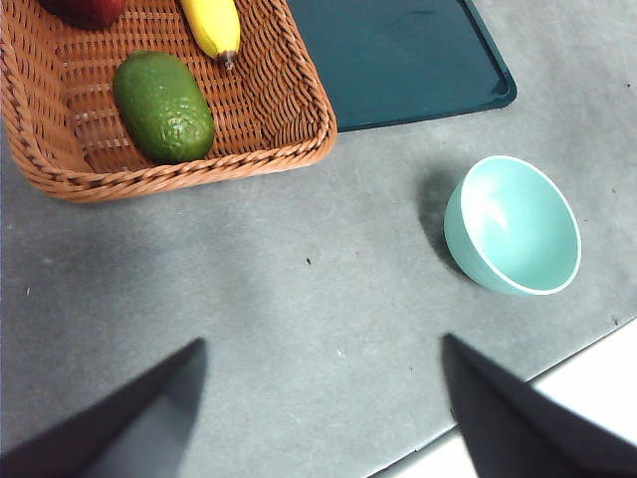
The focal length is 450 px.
**Question:** Does the wicker basket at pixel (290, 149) appear on the left or right relative to the tool tip?
**Answer:** left

**Question:** From the wrist camera's point of view, how high or low is the avocado relative to the gripper's aim?
**Answer:** up by 0.051 meters

**Question:** Need to align with the dark flat tray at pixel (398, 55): what's my horizontal and vertical correction?
**Answer:** right by 0.072 meters, up by 0.085 meters

**Question:** Operator check: the avocado left or right of TCP?
**Answer:** left

**Question:** What three-part shift, in the hand's frame, reaches the banana?
**Answer:** left by 0.082 meters, up by 0.102 meters, forward by 0.259 meters

**Question:** How far should the fingers shift up or down, in the wrist frame, to be in line with the wicker basket?
**Answer:** up by 0.022 meters

**Question:** What is the projected distance from the fingertips to the wicker basket along the approach direction?
**Answer:** 0.196 meters

